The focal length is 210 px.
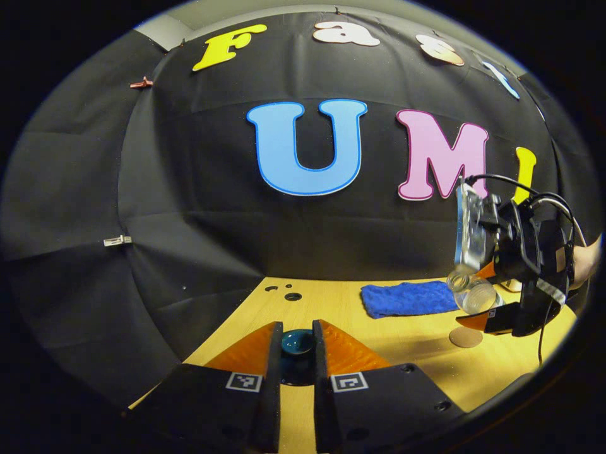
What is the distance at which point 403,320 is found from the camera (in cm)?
42.5

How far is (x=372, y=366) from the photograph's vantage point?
0.075 meters

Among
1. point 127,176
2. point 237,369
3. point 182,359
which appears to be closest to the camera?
point 237,369

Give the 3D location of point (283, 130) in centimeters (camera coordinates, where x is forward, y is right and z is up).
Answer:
(49.1, -5.2, 30.4)

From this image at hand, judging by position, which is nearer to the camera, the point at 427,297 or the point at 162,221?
the point at 427,297

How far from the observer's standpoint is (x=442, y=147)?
43.1cm

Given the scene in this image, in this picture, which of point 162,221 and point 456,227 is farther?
point 162,221

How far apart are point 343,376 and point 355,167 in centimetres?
53.0

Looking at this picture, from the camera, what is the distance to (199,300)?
658mm

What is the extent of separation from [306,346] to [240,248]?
0.594 metres

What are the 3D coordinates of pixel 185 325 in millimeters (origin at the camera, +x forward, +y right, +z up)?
(593, -455, -436)

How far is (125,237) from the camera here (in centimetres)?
43.9

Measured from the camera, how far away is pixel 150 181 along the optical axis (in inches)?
20.45

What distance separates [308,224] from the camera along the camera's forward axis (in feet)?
1.955

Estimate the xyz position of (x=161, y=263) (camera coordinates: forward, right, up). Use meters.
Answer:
(0.559, -0.488, -0.145)

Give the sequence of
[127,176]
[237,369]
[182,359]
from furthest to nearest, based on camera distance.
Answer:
1. [182,359]
2. [127,176]
3. [237,369]

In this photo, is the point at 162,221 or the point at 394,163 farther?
the point at 162,221

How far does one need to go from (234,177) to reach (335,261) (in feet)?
1.440

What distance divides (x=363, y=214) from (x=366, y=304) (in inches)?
11.67

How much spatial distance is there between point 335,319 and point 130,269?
661 millimetres

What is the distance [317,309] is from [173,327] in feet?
1.821

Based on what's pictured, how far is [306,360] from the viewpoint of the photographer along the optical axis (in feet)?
0.321

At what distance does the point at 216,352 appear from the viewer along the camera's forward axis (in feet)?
1.057
